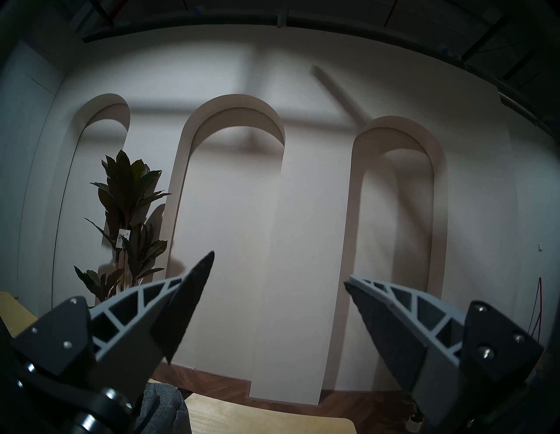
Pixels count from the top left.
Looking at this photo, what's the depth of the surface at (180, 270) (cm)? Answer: 163.4
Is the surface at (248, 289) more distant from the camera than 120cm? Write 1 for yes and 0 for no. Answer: 1
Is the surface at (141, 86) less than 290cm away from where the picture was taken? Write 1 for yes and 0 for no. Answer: 1
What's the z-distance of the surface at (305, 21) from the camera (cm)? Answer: 165.8
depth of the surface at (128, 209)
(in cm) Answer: 132.6
